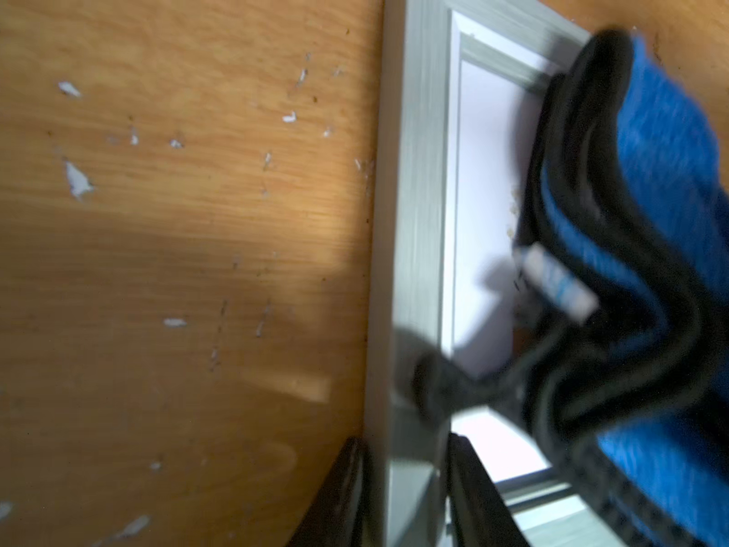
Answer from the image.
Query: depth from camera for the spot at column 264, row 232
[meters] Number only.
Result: 0.093
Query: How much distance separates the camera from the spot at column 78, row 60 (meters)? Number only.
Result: 0.083
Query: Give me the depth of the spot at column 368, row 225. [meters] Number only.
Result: 0.102
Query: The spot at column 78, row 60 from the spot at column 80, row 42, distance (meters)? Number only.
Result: 0.004
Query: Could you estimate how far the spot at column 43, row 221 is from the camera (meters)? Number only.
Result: 0.079
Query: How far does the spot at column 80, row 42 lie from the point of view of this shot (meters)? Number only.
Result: 0.083
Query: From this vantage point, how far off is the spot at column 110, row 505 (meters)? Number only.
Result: 0.079
